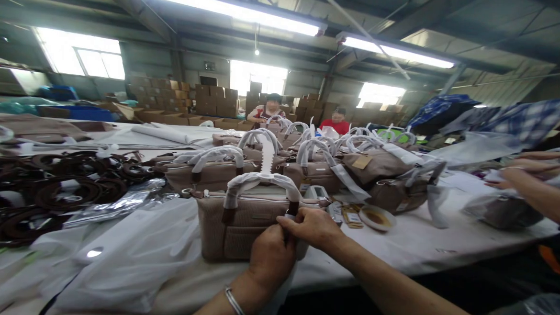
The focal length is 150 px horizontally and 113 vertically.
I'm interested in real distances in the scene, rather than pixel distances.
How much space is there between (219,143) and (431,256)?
112.7cm

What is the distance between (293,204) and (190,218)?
1.119 ft

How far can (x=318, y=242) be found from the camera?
25.7cm

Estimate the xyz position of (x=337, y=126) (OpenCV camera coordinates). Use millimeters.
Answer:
(850, -604, 2191)

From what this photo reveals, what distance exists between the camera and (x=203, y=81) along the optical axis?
5.58 meters

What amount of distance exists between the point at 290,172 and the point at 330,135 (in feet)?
3.87

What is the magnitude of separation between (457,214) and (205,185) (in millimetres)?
1071

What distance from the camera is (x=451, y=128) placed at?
1398mm

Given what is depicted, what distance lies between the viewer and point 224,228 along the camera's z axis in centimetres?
32.6

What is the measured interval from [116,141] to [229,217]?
3.845ft

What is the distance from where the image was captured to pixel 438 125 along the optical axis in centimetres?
168.1

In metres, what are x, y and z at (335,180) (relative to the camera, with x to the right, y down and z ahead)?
(0.249, 0.139, 0.669)

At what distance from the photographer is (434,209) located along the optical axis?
58.8 centimetres

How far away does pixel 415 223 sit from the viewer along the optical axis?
1.863 ft

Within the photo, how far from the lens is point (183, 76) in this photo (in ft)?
18.35

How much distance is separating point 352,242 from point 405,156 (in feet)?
1.78

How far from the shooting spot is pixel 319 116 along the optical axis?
19.790ft

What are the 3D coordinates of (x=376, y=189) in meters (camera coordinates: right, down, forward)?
(0.392, 0.172, 0.602)
